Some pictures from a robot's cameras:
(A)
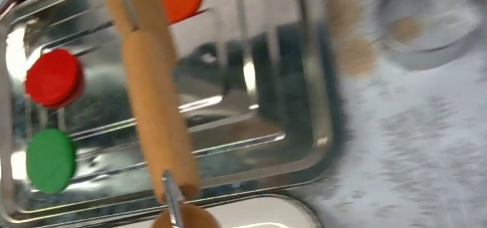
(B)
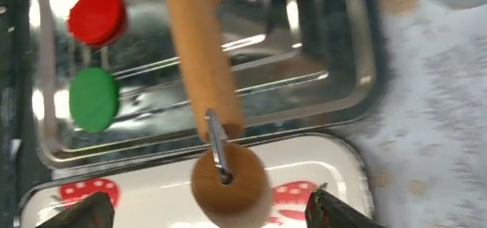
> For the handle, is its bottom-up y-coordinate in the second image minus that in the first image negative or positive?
positive
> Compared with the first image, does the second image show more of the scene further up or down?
down
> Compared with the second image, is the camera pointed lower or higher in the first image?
higher
